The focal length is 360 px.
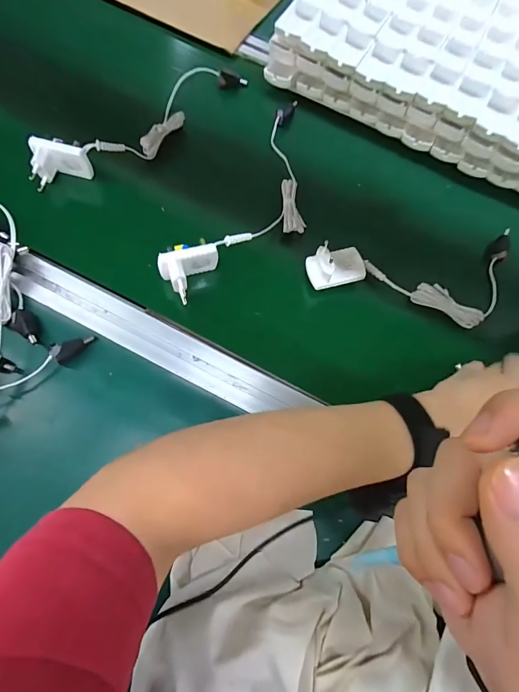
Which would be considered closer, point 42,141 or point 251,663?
point 251,663

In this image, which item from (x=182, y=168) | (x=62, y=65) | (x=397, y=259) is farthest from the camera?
(x=62, y=65)

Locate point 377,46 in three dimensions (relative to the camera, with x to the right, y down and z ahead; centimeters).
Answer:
(14.9, -37.7, 45.3)

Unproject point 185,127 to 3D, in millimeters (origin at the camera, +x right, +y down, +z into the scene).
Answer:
(-97, -283, 468)

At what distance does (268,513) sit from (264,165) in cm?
43.9

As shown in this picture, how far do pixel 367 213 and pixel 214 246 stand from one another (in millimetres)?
263

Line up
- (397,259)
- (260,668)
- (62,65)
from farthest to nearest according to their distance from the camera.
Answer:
1. (62,65)
2. (397,259)
3. (260,668)

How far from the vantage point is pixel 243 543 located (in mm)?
304

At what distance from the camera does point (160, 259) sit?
1.157ft

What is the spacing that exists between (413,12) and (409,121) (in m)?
0.176

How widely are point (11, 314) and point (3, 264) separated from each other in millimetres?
48

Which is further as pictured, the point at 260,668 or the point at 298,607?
the point at 298,607

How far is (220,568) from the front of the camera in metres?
0.289

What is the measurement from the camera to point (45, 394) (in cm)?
35.0

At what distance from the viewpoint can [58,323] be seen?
354mm

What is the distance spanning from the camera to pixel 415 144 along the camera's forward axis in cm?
46.6

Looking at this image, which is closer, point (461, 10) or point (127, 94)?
point (461, 10)

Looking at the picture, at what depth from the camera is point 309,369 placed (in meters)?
0.429

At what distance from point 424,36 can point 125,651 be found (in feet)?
2.283

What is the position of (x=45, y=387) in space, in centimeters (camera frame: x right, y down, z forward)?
(-20.7, 4.0, 34.8)

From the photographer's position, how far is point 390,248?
511 mm

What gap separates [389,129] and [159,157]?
299mm

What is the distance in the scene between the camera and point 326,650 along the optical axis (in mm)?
255
